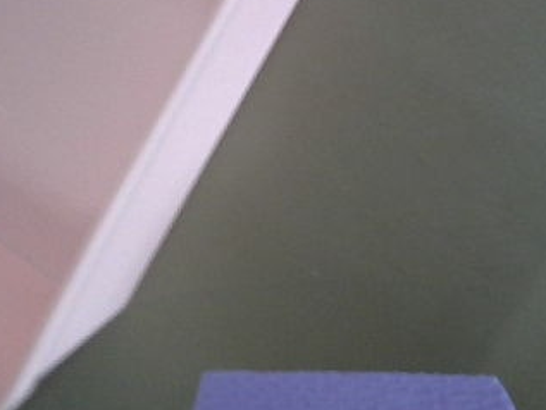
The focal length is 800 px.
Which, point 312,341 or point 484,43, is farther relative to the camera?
point 312,341

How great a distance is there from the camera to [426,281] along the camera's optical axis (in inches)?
12.49

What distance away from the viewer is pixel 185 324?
0.34m

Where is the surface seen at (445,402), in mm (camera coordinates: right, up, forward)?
(22, -25, 102)

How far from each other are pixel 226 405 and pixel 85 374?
257mm

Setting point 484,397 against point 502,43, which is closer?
point 484,397

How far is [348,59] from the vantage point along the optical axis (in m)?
0.32

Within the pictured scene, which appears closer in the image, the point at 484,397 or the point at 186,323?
the point at 484,397

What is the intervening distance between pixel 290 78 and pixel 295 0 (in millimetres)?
31

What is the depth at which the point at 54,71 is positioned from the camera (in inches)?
13.35

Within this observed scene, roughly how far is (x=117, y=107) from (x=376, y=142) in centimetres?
10.9

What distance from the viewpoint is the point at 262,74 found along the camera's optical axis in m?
0.32

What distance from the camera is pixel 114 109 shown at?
33.5 cm

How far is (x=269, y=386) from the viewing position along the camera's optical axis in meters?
0.11

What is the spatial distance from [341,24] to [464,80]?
5.3 cm

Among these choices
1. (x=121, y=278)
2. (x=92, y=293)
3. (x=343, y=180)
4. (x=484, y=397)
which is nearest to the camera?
(x=484, y=397)

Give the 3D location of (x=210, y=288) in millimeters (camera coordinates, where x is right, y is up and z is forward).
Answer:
(-26, -34, 334)

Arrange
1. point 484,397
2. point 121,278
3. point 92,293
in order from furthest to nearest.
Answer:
point 121,278, point 92,293, point 484,397

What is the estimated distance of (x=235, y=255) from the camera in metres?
0.33

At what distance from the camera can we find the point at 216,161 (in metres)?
0.33

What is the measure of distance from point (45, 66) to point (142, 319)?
116 mm

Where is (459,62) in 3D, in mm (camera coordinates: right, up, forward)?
(73, 56, 308)

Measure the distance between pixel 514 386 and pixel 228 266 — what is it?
0.12 m
